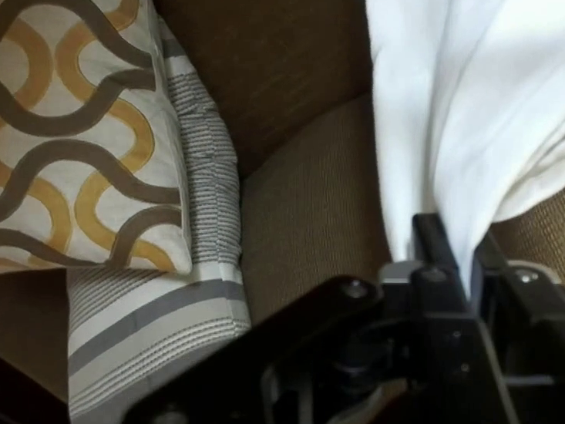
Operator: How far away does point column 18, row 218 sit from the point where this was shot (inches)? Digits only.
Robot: 24.8
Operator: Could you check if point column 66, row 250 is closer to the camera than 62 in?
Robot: Yep.
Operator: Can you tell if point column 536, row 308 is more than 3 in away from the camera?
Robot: Yep.
